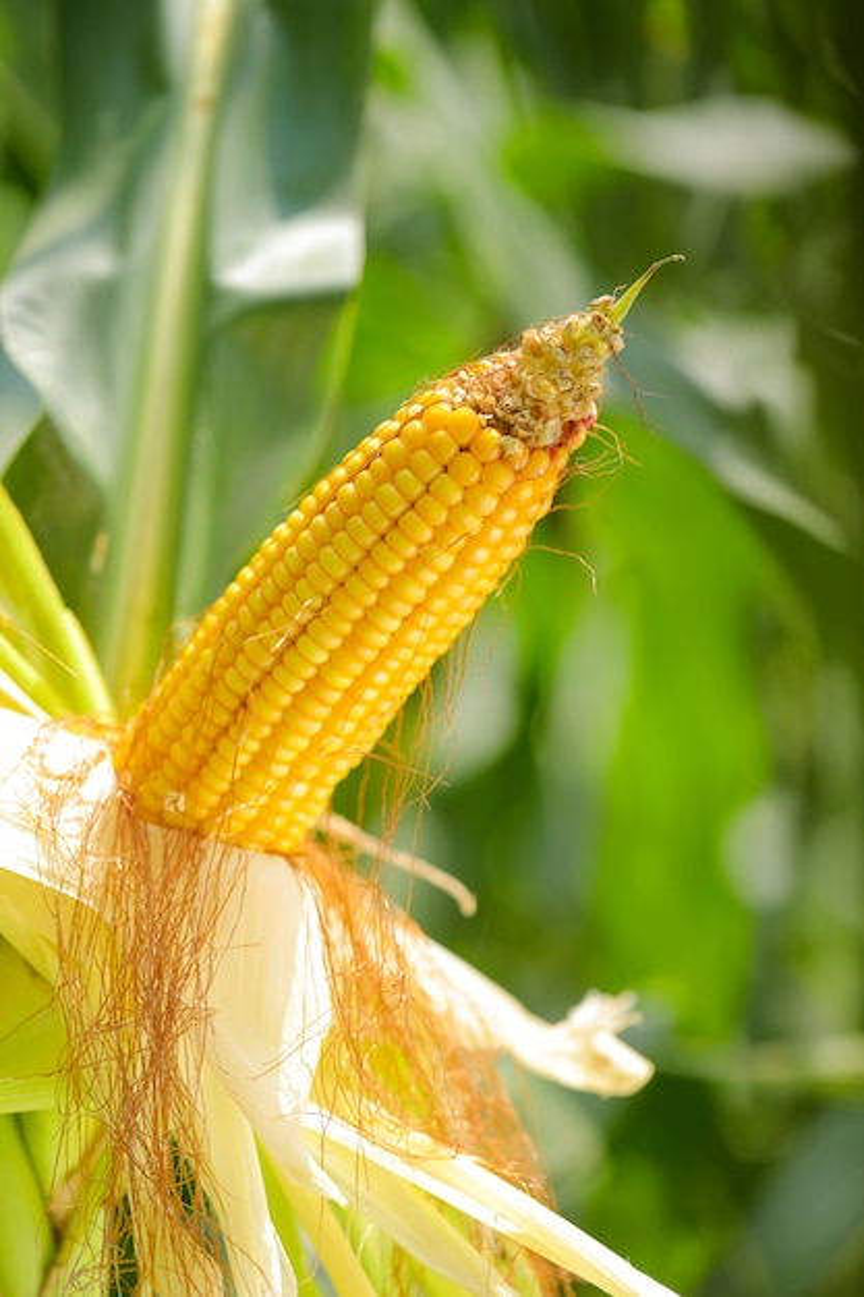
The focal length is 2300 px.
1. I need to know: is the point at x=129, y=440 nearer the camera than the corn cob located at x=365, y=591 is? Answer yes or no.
no
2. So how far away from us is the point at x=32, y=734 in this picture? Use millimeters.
roughly 558 mm
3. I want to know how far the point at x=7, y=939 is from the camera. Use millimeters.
roughly 552 mm
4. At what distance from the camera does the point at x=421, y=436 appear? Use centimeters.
roughly 49.1 cm
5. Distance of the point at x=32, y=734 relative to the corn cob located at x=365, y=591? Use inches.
roughly 4.0 in
